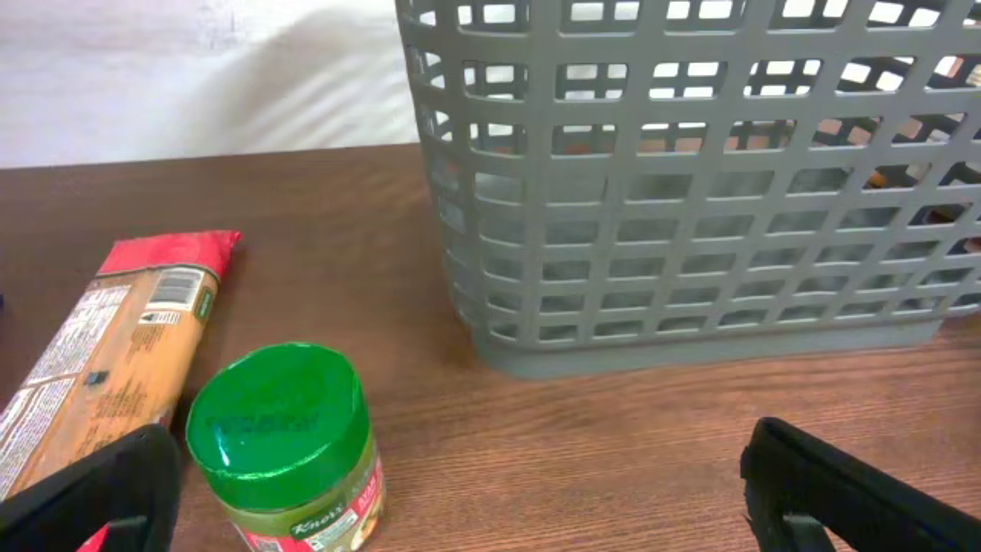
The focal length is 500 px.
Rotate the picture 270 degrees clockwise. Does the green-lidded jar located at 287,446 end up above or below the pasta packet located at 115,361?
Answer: above
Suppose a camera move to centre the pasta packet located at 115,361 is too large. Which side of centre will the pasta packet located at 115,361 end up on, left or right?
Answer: right
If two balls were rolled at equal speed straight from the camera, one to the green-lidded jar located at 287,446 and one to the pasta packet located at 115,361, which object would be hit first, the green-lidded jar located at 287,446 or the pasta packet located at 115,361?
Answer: the green-lidded jar
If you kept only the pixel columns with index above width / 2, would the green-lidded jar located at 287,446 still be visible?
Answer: no
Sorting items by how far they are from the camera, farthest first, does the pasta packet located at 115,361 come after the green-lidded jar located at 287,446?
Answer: no
